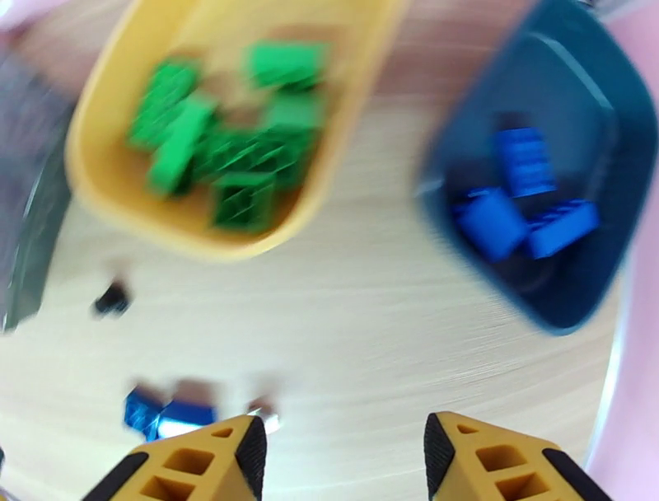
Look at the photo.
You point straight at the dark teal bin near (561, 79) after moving 19.3 centimeters right and 12.4 centimeters up.
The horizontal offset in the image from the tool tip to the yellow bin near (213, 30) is 9.7 centimeters left.
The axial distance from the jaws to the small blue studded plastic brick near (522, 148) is 16.6 centimeters.
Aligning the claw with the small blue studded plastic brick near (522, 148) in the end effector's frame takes 12.7 centimeters right and 5.8 centimeters up.
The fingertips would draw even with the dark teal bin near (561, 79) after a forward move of 21.3 centimeters.
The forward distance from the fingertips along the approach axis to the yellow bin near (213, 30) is 20.0 centimeters.
